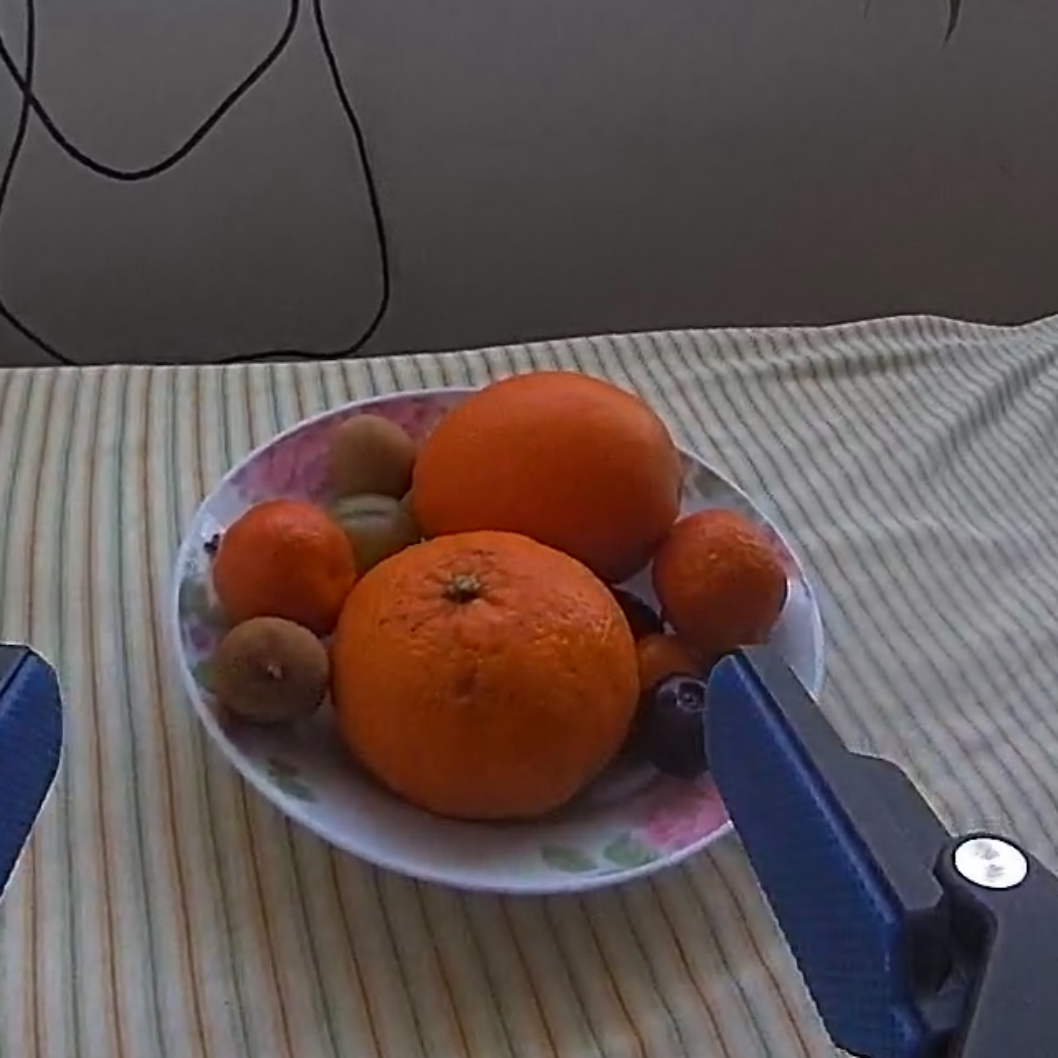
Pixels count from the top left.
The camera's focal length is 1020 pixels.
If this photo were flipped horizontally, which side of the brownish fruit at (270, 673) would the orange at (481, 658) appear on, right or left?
Left.
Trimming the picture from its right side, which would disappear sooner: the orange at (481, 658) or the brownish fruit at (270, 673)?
The orange.
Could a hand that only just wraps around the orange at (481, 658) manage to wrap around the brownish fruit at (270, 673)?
Yes.
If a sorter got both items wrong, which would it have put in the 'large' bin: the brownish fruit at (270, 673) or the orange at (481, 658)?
The brownish fruit.
